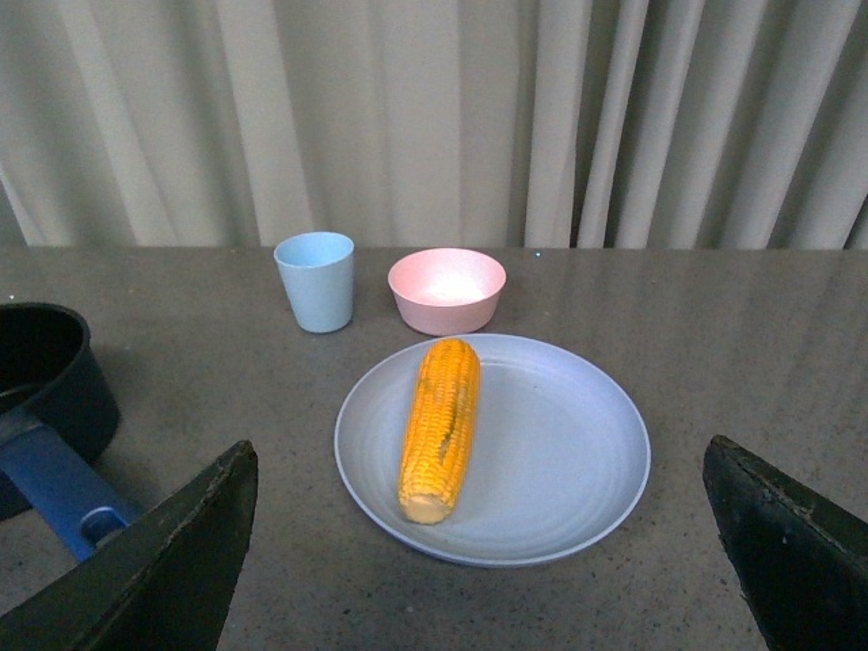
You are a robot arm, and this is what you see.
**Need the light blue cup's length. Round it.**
11cm

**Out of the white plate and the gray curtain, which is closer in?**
The white plate

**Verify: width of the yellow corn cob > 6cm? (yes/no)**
No

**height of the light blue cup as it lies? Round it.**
8cm

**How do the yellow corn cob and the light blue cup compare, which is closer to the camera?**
The yellow corn cob

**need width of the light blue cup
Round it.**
7cm

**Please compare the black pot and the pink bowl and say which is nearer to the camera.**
The black pot

